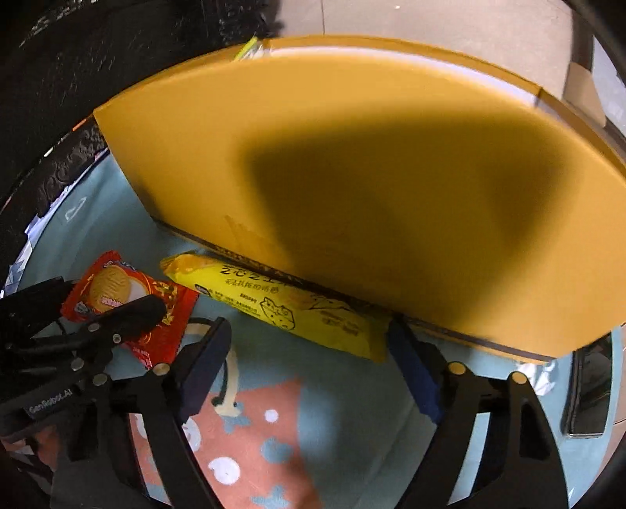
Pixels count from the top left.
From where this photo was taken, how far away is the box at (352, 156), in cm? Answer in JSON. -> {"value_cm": 5.6}
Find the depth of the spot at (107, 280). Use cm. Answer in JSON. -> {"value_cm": 11.0}
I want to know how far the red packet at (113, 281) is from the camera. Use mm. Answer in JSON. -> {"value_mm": 110}
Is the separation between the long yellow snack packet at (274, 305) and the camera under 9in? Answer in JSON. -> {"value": true}
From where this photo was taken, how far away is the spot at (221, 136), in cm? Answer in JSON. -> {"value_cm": 6.8}
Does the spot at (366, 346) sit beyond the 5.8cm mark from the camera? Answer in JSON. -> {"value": true}
